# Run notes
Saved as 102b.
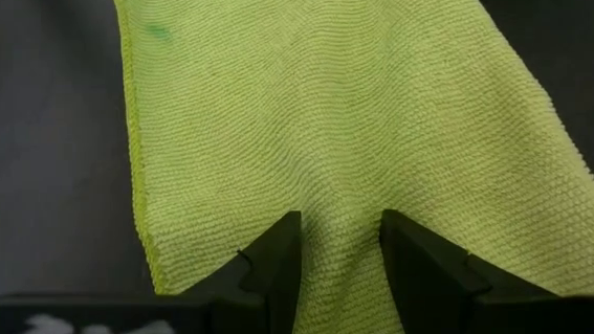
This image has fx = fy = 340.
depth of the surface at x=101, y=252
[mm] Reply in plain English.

It's 128 millimeters away.

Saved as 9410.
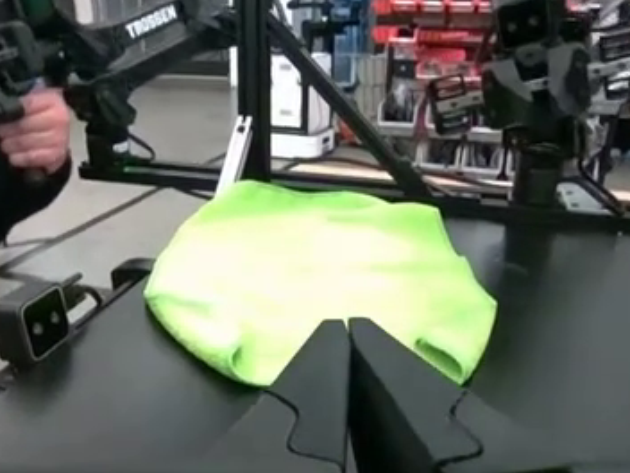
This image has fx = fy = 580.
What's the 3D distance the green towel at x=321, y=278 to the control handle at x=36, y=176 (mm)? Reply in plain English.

That's roughly 352 millimeters.

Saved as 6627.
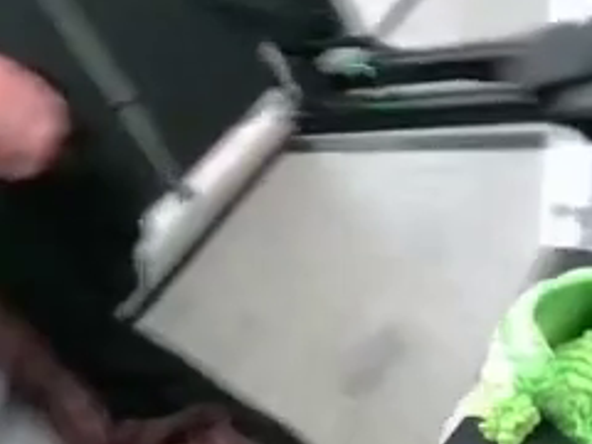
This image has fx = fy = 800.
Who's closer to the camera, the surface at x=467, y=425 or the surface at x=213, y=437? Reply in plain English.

The surface at x=467, y=425 is nearer.

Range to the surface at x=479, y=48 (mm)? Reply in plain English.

The surface at x=479, y=48 sits about 545 millimeters away.

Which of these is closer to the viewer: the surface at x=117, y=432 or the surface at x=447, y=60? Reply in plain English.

I'd say the surface at x=447, y=60.

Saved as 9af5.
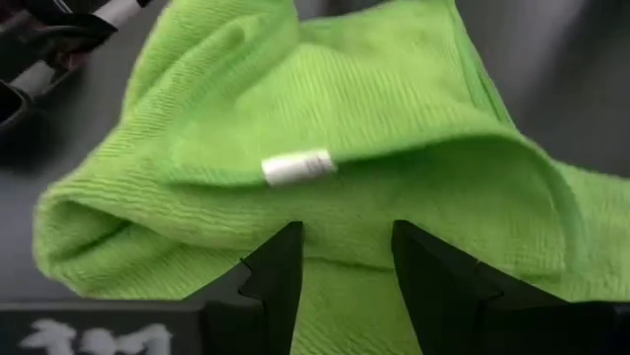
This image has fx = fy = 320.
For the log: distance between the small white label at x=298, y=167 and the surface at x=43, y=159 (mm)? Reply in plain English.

Approximately 164 millimeters.

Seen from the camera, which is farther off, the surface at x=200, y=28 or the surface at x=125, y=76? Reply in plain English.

That's the surface at x=125, y=76.

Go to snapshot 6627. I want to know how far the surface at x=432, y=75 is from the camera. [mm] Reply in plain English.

Approximately 553 millimeters.

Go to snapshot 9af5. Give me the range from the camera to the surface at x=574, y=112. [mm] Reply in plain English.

It's about 141 millimeters away.

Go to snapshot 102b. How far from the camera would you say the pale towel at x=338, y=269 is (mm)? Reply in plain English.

The depth is 104 millimeters.

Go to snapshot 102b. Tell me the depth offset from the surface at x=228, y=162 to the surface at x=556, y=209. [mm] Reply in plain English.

Roughly -35 millimeters.

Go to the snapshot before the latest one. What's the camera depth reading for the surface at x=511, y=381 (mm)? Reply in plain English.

Looks like 102 millimeters.

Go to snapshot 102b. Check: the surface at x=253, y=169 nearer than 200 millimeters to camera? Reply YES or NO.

YES

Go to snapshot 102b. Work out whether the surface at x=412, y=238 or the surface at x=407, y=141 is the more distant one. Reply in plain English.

Farther: the surface at x=407, y=141

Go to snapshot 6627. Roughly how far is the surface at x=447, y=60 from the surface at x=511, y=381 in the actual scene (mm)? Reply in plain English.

Close to 475 millimeters.

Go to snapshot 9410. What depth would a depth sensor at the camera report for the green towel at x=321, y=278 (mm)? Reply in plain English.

That's 527 millimeters.

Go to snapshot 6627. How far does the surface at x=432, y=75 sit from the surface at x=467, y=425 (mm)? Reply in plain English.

Roughly 479 millimeters in a straight line.

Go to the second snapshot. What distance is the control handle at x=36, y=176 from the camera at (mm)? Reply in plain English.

Close to 635 millimeters.

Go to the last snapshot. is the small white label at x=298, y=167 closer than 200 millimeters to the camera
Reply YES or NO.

YES

